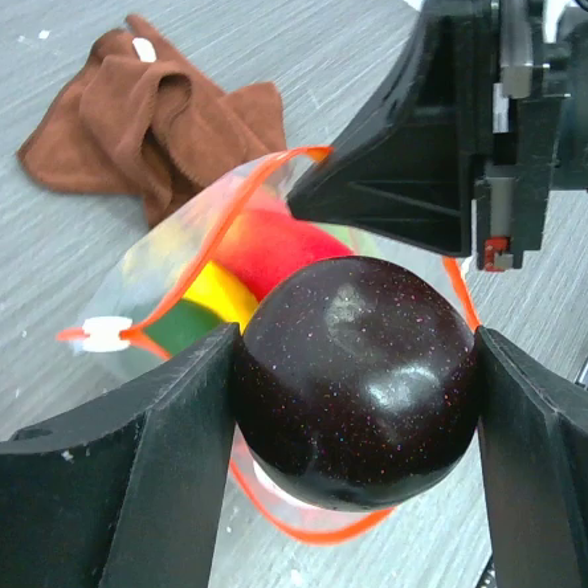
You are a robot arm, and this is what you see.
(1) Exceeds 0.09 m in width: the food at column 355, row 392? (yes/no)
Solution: no
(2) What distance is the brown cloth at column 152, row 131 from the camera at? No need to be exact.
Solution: 16 in
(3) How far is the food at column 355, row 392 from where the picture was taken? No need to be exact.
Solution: 4 in
